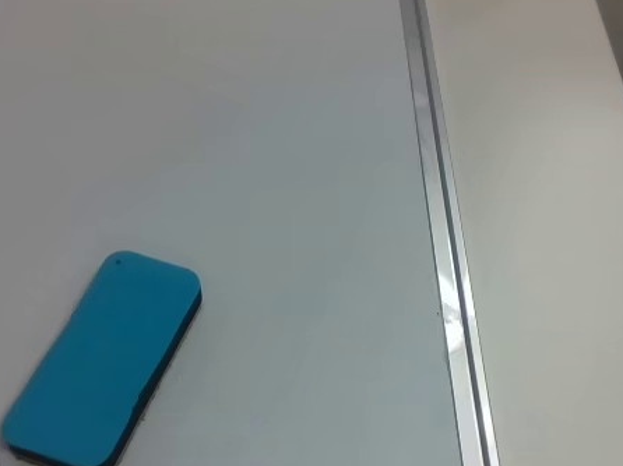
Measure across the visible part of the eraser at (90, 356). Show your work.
Physical size ≈ 5.1 cm
Opposite edges: (56, 338), (153, 389)
Apparent size = √((153 - 56)² + (389 - 338)²) = 110 px
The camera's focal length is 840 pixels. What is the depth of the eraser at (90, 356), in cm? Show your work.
Depth = focal length × physical size / apparent size = 840 × 5.1 / 110 = 38.9 cm
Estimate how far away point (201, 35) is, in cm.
56.3
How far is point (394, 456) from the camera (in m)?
0.38
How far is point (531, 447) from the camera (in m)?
0.38
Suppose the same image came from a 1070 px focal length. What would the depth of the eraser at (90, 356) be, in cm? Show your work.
Depth = focal length × physical size / apparent size = 1070 × 5.1 / 110 = 49.6 cm
